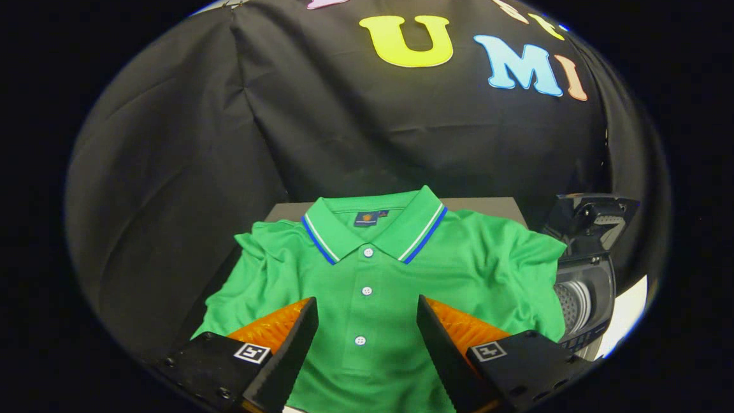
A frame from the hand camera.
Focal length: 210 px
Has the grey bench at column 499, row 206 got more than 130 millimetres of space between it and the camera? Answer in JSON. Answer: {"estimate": true}
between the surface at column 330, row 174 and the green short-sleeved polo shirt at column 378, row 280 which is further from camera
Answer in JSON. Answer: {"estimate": "surface at column 330, row 174"}
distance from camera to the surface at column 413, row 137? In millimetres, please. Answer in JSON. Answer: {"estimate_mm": 701}
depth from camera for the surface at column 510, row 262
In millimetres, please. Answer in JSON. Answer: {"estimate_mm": 175}
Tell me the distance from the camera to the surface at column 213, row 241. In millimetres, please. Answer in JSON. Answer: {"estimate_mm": 487}
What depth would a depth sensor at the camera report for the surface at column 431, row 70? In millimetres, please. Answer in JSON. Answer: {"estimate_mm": 540}
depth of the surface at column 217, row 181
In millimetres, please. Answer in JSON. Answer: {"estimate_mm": 498}
